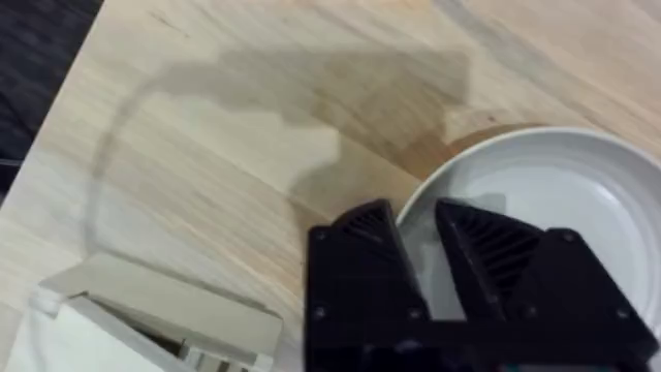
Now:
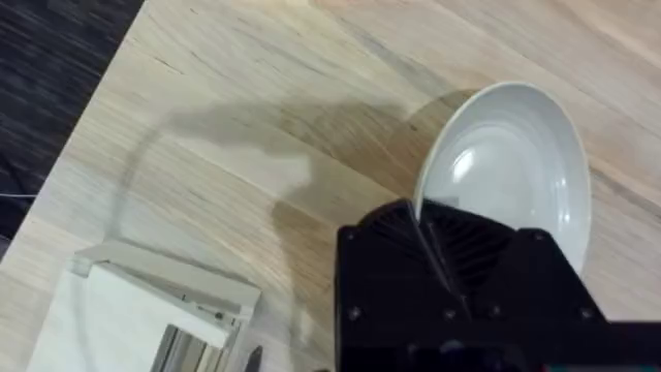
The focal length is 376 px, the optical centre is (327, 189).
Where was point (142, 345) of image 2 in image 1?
out of view
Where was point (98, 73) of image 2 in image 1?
hidden
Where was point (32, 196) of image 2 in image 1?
hidden
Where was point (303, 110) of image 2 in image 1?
[344, 91]
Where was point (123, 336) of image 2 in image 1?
out of view
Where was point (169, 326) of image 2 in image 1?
out of view
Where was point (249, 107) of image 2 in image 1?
[273, 87]
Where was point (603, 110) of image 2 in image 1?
out of view
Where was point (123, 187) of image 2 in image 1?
[114, 188]
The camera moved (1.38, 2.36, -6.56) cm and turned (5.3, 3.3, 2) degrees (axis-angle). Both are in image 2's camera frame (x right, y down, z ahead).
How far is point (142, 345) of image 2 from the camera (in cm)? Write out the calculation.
Same point in image 1: out of view, so can't triangulate
Depth ≈ 20.4 cm
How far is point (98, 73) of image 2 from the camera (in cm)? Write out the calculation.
Same point in image 1: hidden, so can't triangulate
Depth ≈ 112.7 cm
